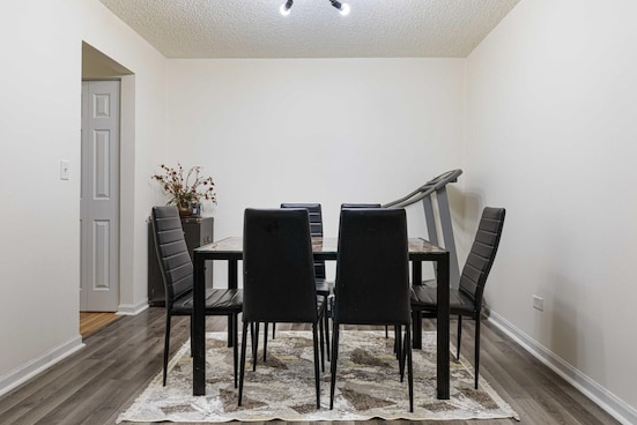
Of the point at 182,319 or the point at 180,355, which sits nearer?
the point at 180,355

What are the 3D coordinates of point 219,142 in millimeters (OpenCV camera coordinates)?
(-1039, -733, 4283)

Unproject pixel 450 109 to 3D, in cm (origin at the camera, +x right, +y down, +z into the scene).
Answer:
(136, -107, 420)

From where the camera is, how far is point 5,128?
6.94 feet

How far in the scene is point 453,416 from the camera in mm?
1861

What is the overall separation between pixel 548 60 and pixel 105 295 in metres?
3.90

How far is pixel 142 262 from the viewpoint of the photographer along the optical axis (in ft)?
12.4

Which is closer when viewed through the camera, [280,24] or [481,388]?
[481,388]

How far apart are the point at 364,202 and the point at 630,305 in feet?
8.77

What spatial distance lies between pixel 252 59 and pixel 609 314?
372cm

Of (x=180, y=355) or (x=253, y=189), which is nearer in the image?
(x=180, y=355)

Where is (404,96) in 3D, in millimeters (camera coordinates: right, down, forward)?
(884, -1202, 4207)

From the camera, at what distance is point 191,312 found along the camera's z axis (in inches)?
84.7

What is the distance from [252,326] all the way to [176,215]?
817mm

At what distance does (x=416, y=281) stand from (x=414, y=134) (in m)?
1.96

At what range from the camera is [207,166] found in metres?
4.28

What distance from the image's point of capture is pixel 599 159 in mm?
2020

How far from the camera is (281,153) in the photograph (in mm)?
4262

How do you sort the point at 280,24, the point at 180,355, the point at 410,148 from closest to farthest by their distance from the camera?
the point at 180,355 → the point at 280,24 → the point at 410,148

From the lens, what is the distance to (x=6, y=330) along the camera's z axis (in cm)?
213

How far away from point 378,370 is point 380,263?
0.84 m

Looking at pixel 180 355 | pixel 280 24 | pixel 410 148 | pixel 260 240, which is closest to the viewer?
pixel 260 240

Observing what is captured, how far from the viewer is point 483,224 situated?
233 cm
